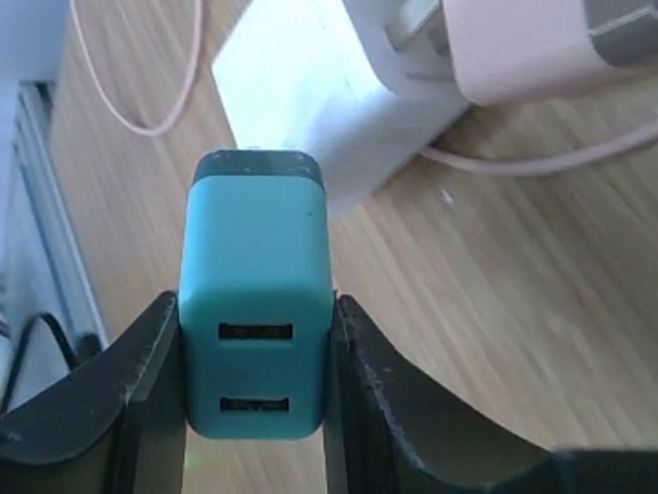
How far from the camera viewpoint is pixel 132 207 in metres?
0.370

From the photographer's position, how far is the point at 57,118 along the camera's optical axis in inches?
18.46

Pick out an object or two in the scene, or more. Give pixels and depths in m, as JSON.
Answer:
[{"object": "teal plug block", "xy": [254, 275], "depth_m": 0.117}]

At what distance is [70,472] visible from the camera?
0.048 meters

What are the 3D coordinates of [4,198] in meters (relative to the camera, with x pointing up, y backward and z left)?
(0.044, -0.635, 0.298)

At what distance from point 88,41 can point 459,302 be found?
299 millimetres

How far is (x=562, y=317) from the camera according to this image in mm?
150

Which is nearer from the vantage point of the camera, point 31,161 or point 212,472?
point 212,472

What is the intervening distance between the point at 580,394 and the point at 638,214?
0.131ft

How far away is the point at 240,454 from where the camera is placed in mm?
302

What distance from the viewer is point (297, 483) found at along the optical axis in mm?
262

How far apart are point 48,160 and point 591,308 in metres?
0.453

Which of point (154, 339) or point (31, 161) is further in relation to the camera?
point (31, 161)

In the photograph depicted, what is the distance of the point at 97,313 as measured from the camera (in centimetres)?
45.8

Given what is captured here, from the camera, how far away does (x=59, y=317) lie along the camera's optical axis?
53.0 centimetres

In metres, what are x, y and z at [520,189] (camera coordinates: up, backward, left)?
(0.012, -0.154, -0.040)

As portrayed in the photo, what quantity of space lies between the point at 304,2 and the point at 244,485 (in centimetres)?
21.8

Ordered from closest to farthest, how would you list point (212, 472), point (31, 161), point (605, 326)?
point (605, 326)
point (212, 472)
point (31, 161)
